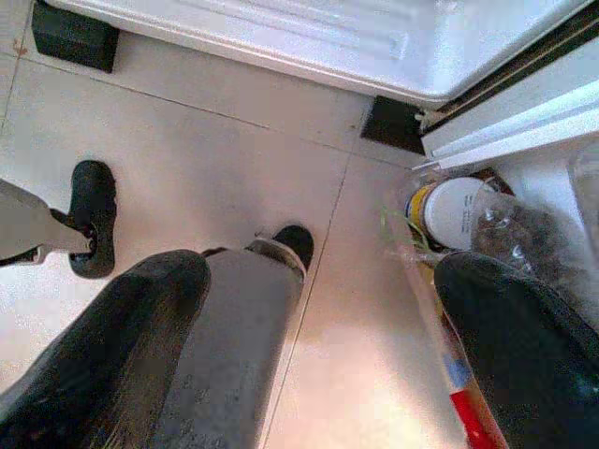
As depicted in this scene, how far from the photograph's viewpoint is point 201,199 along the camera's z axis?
61.0cm

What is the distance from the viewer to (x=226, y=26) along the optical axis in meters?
0.487

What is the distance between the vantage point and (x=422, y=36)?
1.513 ft

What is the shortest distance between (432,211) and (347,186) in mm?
248

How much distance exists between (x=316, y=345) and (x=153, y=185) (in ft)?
1.219

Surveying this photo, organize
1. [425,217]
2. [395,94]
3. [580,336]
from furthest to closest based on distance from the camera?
[395,94] > [425,217] > [580,336]

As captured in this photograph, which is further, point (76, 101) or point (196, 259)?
point (76, 101)

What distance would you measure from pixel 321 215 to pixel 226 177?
16.3 centimetres

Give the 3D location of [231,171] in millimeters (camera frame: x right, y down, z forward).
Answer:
(-105, -82, 603)

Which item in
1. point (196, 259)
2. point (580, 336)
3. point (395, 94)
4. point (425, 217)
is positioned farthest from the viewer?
point (395, 94)

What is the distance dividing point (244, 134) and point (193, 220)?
16.1 centimetres

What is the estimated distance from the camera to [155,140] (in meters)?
0.601

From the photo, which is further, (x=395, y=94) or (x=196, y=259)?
(x=395, y=94)

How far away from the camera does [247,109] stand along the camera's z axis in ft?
1.923

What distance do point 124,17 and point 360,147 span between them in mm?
379

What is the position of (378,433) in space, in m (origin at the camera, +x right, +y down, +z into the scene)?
(0.134, 0.346, 0.623)

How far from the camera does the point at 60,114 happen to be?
60.2 centimetres

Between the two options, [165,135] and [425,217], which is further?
[165,135]

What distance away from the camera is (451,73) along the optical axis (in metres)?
0.437

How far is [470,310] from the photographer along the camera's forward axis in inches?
3.42

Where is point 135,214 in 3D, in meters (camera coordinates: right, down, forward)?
(-0.264, -0.014, 0.616)

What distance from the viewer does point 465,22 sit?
1.374ft

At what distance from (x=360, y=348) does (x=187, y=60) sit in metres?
0.529
